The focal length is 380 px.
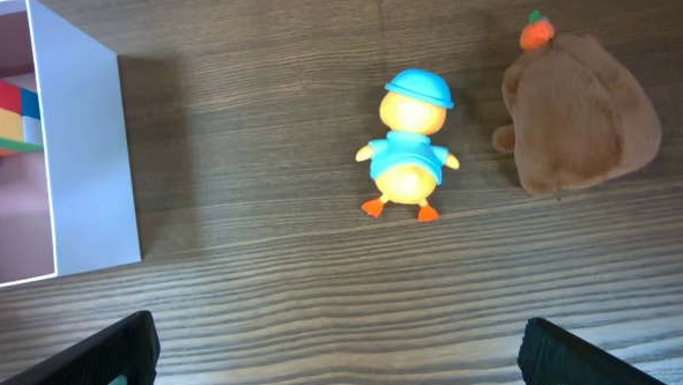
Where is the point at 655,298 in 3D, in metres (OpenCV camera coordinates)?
(0.256, 0.086, 0.299)

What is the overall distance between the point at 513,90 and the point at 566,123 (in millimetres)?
52

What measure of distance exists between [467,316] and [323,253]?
0.130 metres

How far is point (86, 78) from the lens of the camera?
290 mm

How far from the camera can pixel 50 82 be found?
252 mm

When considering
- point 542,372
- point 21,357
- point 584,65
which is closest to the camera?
point 542,372

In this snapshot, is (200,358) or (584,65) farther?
(200,358)

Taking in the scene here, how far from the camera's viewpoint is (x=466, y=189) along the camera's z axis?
314 mm

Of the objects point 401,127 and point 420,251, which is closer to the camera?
point 401,127

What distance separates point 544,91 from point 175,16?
31.7cm

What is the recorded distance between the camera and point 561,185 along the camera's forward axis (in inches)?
10.44

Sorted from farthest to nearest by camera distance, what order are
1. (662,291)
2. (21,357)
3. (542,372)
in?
(21,357)
(662,291)
(542,372)

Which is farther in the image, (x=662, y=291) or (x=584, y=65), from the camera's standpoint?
(x=662, y=291)

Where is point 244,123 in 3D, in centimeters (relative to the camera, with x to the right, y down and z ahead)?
(-8.5, -6.1, 32.9)

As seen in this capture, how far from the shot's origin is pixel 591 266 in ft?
0.996

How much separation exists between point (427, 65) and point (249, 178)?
0.599 ft

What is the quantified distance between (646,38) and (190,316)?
1.497 feet

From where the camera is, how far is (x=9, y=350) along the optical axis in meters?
0.328

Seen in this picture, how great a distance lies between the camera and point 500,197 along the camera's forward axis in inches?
12.27

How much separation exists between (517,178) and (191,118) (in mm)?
286

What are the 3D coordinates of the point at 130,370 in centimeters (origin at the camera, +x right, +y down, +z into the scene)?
(-4.6, 3.9, 8.1)

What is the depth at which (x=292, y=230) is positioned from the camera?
12.60 inches

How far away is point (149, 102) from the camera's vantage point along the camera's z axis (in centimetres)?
33.6
